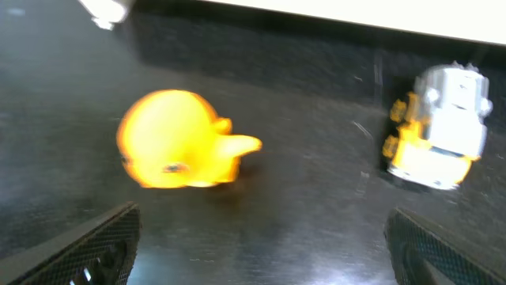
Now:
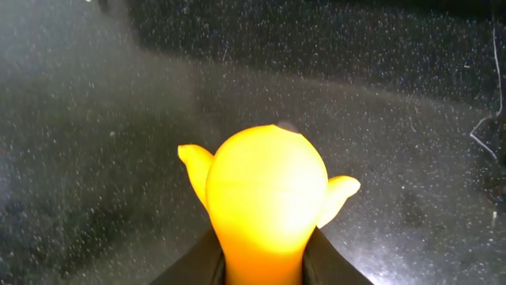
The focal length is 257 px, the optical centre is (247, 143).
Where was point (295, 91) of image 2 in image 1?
[241, 93]
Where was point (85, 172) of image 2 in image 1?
[95, 144]
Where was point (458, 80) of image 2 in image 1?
[351, 87]
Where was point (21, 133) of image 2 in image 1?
[54, 118]
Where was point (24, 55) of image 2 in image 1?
[59, 66]
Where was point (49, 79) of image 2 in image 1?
[75, 83]
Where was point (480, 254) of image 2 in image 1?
[350, 199]
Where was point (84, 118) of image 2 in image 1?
[98, 109]
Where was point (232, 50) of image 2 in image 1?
[201, 65]
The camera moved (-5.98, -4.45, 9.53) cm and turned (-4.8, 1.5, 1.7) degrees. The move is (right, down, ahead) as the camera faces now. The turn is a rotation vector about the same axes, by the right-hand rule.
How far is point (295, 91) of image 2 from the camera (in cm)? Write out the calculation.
In image 1: (241, 93)
Lens distortion: small
Corrected for the turn = (241, 93) rotated by (4.8, -1.5, -1.7) degrees = (232, 70)
Parallax in x = 232 - 295 = -63 px
Pixels from centre = 232 - 247 = -15 px
Depth = (focal length * move right - pixels from centre * move ahead) / parallax = (257 * (-5.98) - (-15) * 9.53) / (-63) = (-1536.86 - (-142.95)) / (-63) = -1393.91 / (-63) = 22.1 cm
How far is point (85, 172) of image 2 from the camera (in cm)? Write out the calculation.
In image 1: (95, 144)
Lens distortion: small
Corrected for the turn = (95, 144) rotated by (4.8, -1.5, -1.7) degrees = (85, 127)
Parallax in y = 127 - 172 = -45 px
Pixels from centre = 127 - 143 = -16 px
Depth = (focal length * move down - pixels from centre * move ahead) / parallax = (257 * (-4.45) - (-16) * 9.53) / (-45) = (-1143.65 - (-152.48)) / (-45) = -991.17 / (-45) = 22.0 cm
